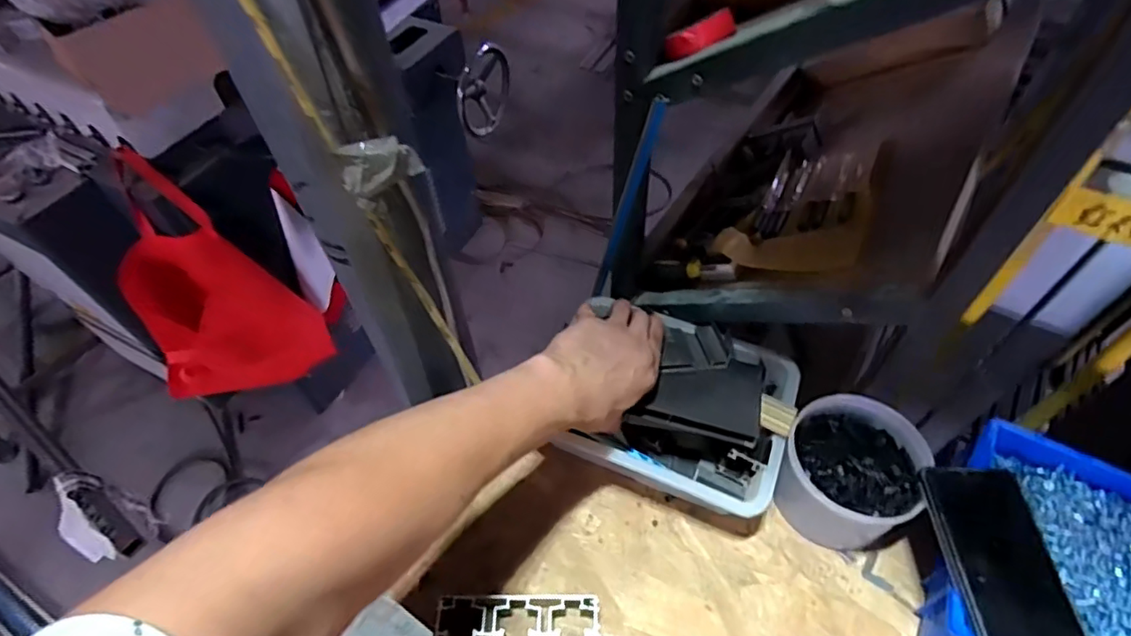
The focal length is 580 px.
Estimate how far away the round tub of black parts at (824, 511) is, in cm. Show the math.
Edges: (781, 464), (935, 464)
Physical span ~ 14.0 cm
Span in pixels = 935 - 781 = 154 px
Depth = focal length * physical span / span in pixels = 580 * 14.0 / 154 = 52.7 cm
